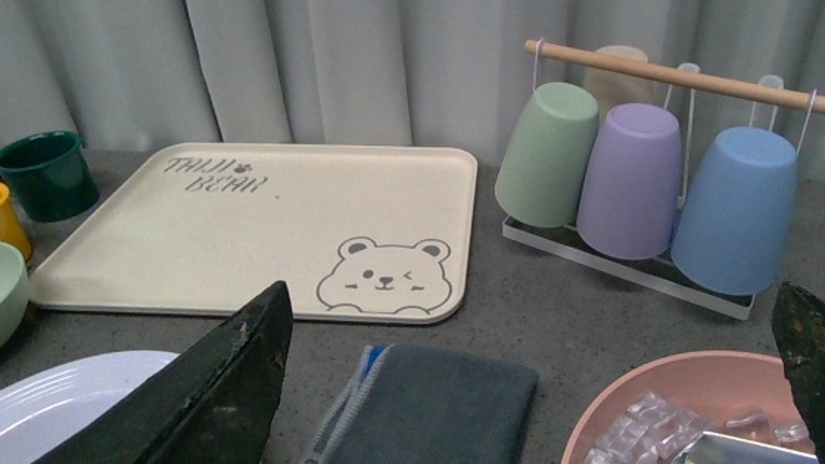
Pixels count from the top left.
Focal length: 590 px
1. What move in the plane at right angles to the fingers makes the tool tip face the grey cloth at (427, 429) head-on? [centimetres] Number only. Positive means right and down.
-4, +27
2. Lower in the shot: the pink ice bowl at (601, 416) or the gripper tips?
the pink ice bowl at (601, 416)
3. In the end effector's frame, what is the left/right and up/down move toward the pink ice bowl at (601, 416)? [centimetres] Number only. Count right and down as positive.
+6, +20
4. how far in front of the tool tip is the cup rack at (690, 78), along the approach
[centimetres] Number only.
38
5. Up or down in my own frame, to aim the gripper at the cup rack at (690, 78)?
down
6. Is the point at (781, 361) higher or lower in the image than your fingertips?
lower
